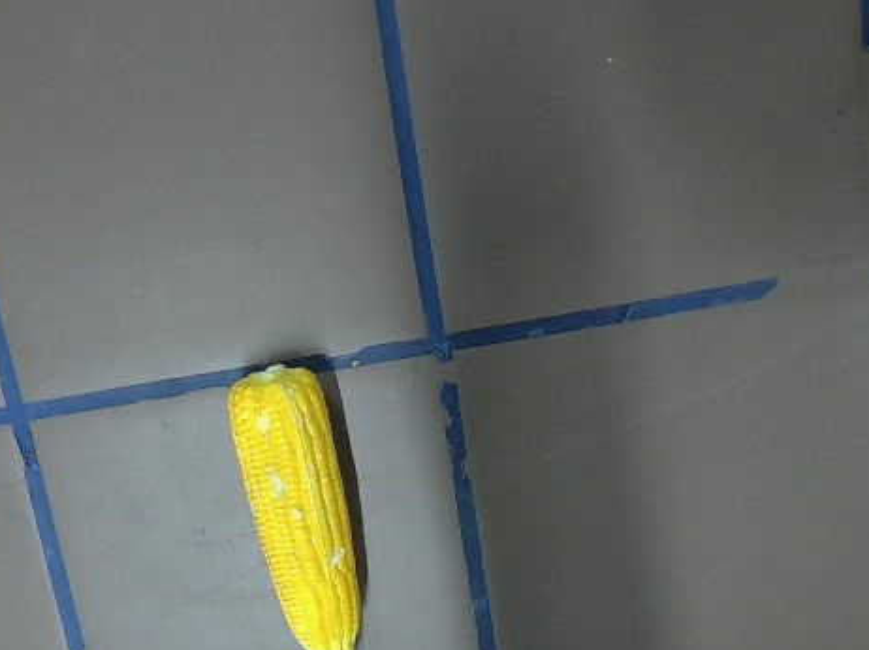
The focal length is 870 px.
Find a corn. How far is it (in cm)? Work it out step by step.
Location: (277, 404)
Opposite edges: (261, 537), (349, 517)
Size in the image = sqrt((349 - 261)^2 + (537 - 517)^2) = 90 px
True size ≈ 4.8 cm
Depth = focal length * true size / size in the image = 870 * 4.8 / 90 = 46.4 cm
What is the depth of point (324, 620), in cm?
47.3
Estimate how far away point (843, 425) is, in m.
0.487
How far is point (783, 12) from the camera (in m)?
0.442
